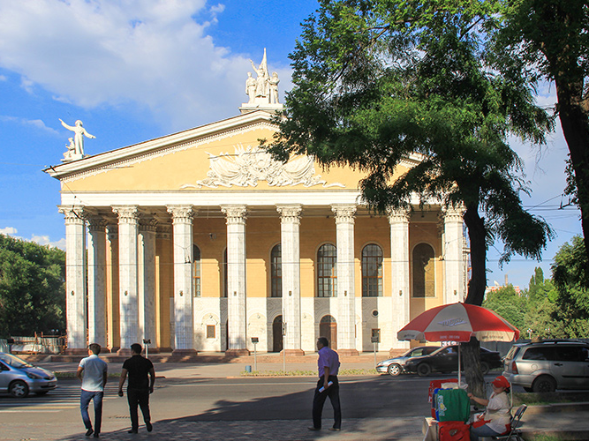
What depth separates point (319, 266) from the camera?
47.5 meters

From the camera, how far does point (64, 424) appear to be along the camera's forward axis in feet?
47.5

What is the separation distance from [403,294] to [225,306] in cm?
1229

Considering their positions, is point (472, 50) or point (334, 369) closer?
point (334, 369)

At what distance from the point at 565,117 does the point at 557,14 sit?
2111 mm

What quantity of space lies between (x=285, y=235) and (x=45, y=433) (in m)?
29.0

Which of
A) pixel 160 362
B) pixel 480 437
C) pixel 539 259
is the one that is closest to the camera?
pixel 480 437

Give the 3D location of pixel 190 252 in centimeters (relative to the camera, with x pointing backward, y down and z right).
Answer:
(-4146, 190, -613)

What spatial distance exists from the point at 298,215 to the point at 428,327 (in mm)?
29354

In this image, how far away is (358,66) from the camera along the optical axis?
57.7ft

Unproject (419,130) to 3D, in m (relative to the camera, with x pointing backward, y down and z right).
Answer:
(-15.58, -1.96, 2.74)

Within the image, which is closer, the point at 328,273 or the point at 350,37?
the point at 350,37

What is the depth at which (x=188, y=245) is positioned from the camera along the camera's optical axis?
136ft

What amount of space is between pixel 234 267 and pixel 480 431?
31.7 metres

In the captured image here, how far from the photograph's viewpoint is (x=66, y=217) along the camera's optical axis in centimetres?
4108

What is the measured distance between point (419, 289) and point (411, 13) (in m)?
32.5

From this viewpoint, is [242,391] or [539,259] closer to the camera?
[539,259]

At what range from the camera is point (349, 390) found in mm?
22062

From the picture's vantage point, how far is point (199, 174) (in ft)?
137

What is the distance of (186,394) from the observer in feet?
69.2

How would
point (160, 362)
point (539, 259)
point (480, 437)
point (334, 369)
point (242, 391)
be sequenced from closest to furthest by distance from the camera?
point (480, 437), point (334, 369), point (539, 259), point (242, 391), point (160, 362)

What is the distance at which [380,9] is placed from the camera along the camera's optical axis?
644 inches

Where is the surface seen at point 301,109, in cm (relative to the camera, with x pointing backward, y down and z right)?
(-1754, -275, 17)
